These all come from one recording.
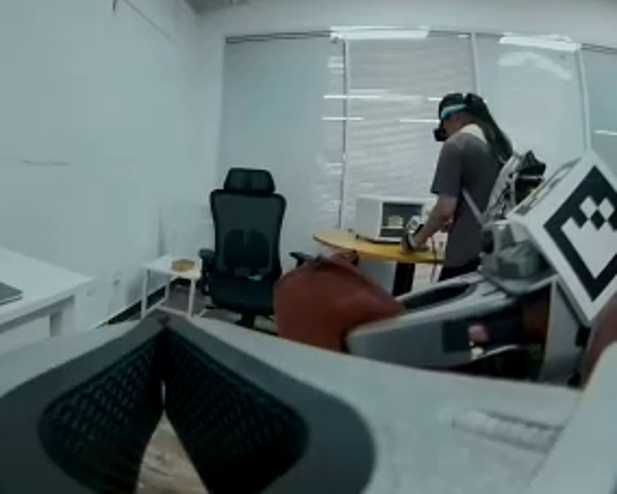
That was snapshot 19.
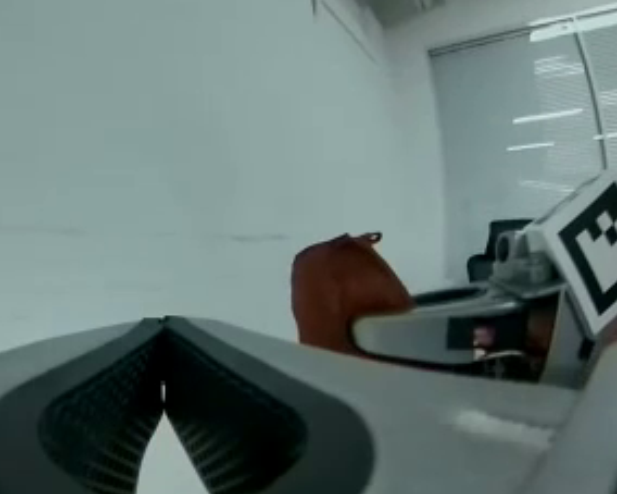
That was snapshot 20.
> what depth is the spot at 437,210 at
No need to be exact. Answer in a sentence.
Its depth is about 2.4 meters.
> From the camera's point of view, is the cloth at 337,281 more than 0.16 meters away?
Yes
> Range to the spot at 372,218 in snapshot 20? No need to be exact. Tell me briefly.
1.8 meters.
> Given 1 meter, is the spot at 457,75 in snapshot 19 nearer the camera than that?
No
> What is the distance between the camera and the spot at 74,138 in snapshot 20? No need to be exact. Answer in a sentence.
It's roughly 0.4 meters from the lens.
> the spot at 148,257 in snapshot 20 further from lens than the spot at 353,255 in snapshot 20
Yes
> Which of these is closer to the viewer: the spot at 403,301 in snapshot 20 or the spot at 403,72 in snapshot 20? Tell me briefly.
Should be the spot at 403,301 in snapshot 20.
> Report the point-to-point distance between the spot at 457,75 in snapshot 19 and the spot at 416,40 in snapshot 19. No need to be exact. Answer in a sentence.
I'd say 0.5 meters.
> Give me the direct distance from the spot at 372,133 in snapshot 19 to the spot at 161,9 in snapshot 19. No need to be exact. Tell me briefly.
~2.0 meters
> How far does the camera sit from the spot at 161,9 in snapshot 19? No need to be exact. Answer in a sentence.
The spot at 161,9 in snapshot 19 sits about 1.9 meters away.
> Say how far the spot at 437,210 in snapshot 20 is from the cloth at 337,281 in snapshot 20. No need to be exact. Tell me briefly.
Best guess: 2.3 meters.
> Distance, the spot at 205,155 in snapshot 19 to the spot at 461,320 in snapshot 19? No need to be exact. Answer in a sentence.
The distance is about 2.9 meters.
